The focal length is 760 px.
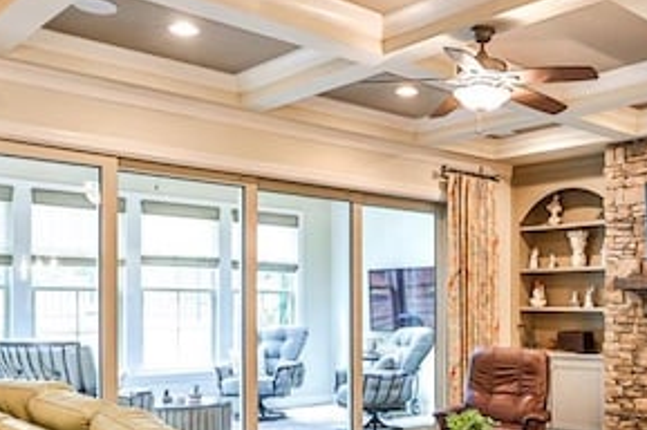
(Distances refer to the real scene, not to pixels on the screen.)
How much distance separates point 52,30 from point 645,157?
472 cm

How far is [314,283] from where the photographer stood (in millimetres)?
6617

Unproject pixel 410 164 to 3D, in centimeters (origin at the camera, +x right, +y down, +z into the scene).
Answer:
(83, -46, 712)

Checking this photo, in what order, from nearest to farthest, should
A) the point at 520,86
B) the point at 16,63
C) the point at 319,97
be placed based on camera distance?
the point at 520,86, the point at 16,63, the point at 319,97

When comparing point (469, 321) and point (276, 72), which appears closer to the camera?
point (276, 72)

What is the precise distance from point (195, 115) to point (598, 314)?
14.2ft

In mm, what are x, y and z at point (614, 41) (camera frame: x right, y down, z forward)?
(1843, -1097, 4713)

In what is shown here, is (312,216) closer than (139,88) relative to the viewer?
No

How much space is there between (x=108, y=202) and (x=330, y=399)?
2.59 metres

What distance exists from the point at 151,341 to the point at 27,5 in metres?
2.53

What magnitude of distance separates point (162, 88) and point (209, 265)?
1.37 metres

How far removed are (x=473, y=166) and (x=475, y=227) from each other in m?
0.63

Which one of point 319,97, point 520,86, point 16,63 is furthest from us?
point 319,97

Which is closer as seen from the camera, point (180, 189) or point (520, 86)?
point (520, 86)

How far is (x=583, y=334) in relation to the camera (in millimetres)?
7220

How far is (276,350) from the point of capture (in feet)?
20.7

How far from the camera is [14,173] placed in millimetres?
5222

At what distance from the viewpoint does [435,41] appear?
434cm

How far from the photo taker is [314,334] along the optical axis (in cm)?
664

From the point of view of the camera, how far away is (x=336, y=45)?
176 inches

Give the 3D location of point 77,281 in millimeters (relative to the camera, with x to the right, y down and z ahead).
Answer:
(-1619, 464, 5363)

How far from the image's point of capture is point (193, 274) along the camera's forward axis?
6034mm

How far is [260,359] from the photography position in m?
6.09
